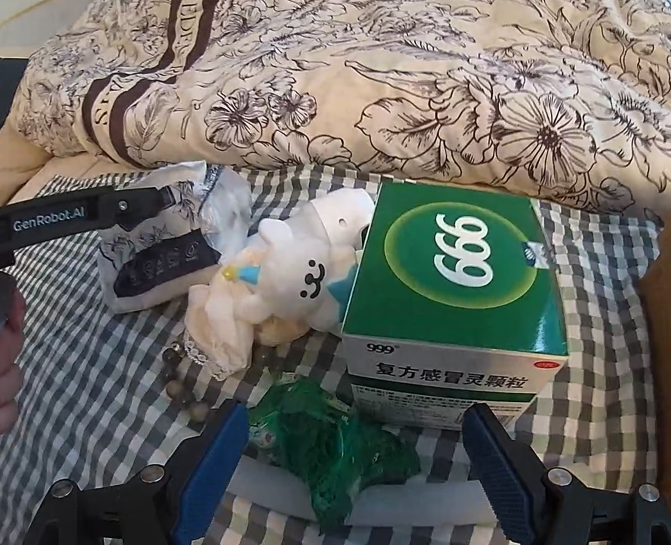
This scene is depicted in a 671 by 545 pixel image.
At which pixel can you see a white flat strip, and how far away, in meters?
(274, 486), 0.136 meters

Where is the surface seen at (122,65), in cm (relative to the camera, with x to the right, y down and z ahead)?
(-42.8, -42.9, 50.0)

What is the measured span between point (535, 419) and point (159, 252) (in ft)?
0.799

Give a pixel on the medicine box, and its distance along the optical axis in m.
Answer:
(457, 285), 0.112 m

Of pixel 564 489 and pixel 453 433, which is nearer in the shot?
pixel 564 489

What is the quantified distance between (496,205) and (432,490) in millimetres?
132

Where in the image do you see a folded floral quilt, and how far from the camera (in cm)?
[358, 62], 27.5 cm

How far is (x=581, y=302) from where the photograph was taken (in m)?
0.179

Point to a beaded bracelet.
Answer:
[178,383]

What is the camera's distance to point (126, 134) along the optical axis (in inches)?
13.55

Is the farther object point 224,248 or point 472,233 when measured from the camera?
point 224,248

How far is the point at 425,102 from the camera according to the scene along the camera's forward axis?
0.807 feet

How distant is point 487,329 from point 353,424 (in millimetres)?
63

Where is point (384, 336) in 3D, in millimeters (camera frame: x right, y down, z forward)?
(15, 19, 103)

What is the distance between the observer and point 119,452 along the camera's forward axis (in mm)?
153

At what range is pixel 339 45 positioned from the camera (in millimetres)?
324

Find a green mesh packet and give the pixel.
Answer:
(341, 442)

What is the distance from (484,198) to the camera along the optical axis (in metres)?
0.146

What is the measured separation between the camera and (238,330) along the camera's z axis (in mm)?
170

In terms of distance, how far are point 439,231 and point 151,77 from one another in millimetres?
509

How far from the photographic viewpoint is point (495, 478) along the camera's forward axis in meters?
0.074

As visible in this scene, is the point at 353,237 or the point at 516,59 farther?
the point at 516,59
